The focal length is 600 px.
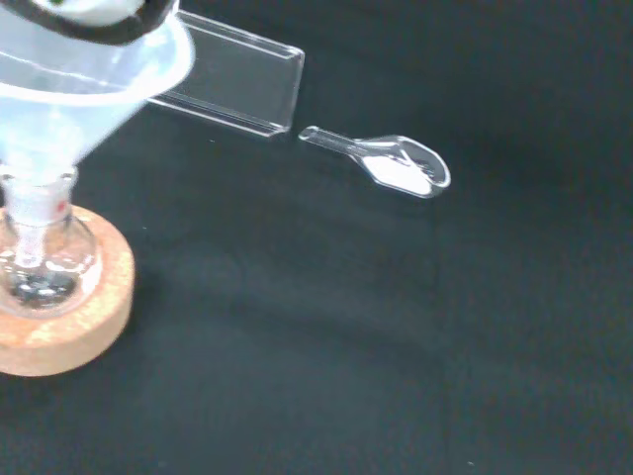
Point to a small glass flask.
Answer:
(40,267)

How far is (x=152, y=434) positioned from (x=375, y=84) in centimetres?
32.1

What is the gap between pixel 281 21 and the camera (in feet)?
1.63

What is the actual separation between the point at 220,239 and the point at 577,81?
1.367 feet

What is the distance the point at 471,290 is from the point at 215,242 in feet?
0.53

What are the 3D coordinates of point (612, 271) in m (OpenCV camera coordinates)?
(0.209, 0.024, 0.435)

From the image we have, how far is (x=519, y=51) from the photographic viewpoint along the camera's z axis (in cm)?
58.7

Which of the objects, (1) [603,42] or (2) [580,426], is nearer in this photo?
(2) [580,426]

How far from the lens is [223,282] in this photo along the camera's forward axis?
1.088ft

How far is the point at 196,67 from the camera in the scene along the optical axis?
0.43m

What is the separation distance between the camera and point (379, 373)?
0.33m

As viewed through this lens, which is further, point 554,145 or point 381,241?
point 554,145

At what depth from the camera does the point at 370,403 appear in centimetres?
31.6

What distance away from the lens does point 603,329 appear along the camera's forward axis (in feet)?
1.31

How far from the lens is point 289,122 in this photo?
0.43 metres

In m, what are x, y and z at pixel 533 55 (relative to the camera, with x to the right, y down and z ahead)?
(0.207, -0.177, 0.590)

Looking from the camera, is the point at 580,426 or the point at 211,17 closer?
the point at 580,426

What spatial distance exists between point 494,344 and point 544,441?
58 millimetres
